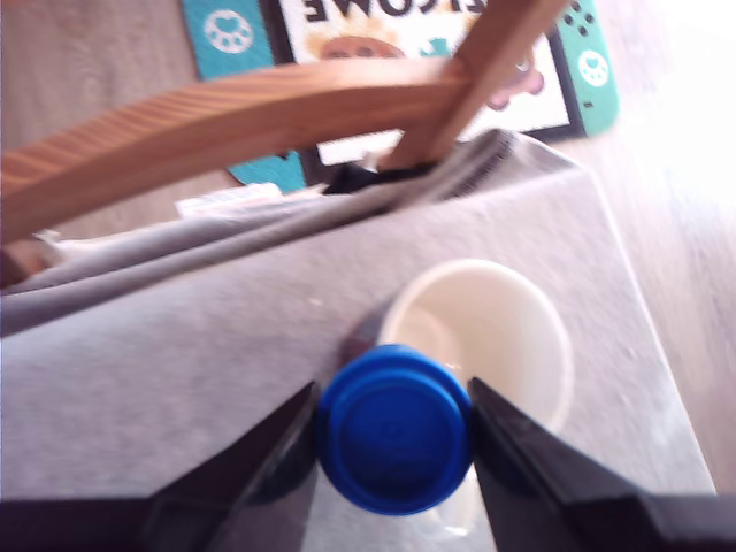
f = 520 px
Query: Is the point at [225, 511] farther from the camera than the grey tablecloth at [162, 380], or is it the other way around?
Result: The grey tablecloth at [162, 380].
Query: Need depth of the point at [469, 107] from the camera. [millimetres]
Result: ~291 millimetres.
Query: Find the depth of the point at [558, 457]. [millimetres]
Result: ~89 millimetres.
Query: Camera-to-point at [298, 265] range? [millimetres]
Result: ~260 millimetres.
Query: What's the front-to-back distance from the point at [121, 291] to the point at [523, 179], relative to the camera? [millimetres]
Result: ~74 millimetres.
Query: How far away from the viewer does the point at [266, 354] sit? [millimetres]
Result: ~248 millimetres.
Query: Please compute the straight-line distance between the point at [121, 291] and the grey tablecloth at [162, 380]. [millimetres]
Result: ~46 millimetres.
